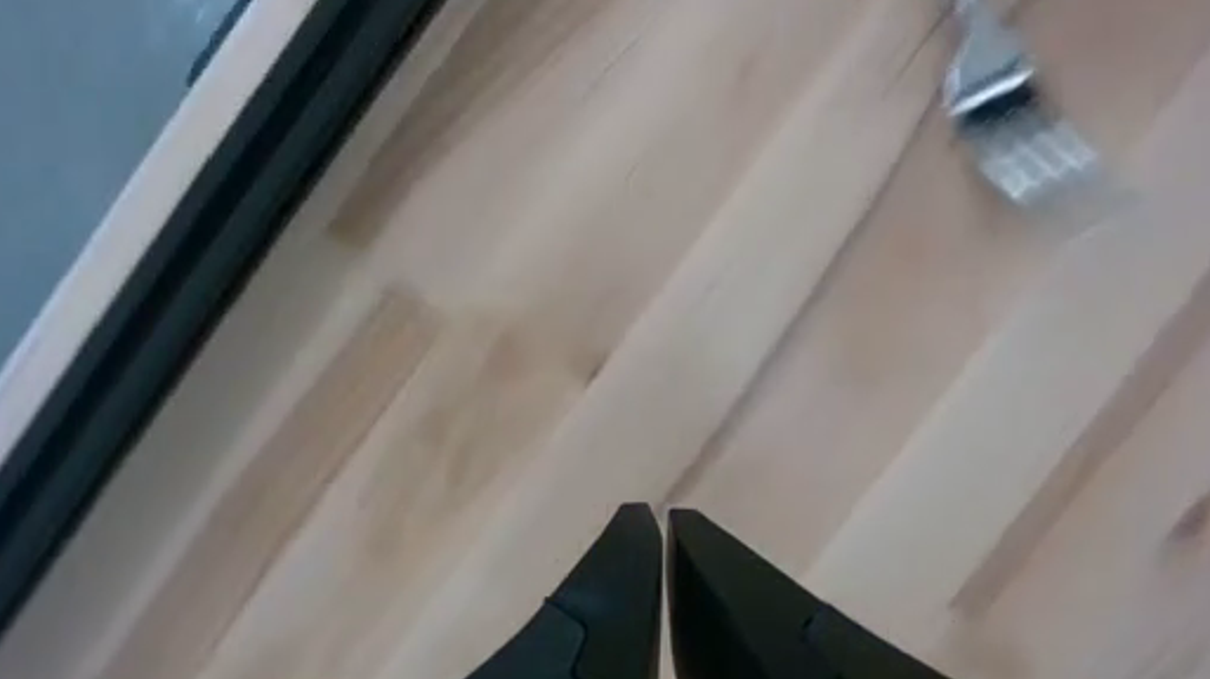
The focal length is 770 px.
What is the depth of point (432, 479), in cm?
22.9
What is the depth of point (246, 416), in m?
0.224
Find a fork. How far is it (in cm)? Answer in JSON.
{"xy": [1036, 159], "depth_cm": 22.4}
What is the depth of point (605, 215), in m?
0.221
